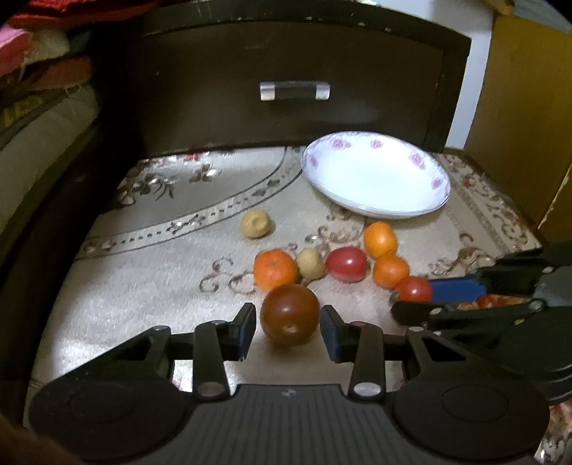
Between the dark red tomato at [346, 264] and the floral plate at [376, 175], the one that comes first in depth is the dark red tomato.
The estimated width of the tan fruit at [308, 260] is 2.0cm.
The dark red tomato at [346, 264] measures 3.3cm across.
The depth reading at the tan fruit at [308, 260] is 20.7cm.
